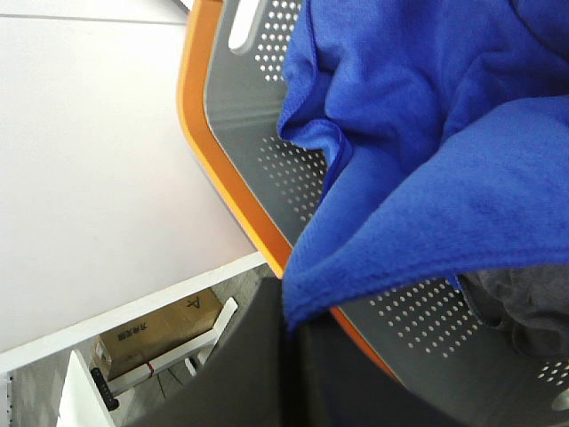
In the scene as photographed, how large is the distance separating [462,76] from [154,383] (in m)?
3.071

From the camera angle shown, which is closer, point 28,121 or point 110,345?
point 28,121

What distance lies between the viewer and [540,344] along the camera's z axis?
33.0 cm

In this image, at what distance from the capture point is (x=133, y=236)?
35.3cm

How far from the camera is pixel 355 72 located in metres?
0.346

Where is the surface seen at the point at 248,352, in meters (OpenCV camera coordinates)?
(-0.006, 0.029, 0.080)

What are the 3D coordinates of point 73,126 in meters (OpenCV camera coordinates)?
(-0.194, -0.062, 0.410)

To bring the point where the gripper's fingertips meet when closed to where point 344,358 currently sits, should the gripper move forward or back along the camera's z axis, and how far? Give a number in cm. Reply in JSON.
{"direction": "back", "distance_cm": 4.2}

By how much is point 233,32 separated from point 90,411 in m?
1.991

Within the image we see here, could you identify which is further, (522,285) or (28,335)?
(522,285)

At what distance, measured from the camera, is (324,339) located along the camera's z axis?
85 millimetres

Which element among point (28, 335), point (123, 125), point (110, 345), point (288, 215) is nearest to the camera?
point (28, 335)

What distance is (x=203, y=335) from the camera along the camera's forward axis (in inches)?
94.32

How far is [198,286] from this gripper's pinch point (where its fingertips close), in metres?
0.240

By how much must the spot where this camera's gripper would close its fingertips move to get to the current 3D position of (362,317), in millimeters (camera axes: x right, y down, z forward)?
(61, 62, 216)

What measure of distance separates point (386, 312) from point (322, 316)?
27.4cm

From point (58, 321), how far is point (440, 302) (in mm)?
295

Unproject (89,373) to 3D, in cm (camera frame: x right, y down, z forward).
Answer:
(-82.0, 75.8, 187.7)

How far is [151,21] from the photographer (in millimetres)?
613

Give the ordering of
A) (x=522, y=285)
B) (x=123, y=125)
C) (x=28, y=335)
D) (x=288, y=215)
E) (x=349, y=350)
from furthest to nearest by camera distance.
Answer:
1. (x=123, y=125)
2. (x=288, y=215)
3. (x=522, y=285)
4. (x=28, y=335)
5. (x=349, y=350)

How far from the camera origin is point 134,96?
0.481 meters

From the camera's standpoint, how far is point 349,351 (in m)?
0.080

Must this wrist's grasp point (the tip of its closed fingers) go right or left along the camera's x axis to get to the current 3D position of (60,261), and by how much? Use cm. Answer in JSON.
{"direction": "left", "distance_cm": 15.8}

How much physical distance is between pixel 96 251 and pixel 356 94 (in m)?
0.239

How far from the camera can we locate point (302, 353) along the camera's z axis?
82mm

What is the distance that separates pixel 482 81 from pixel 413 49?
6.3cm
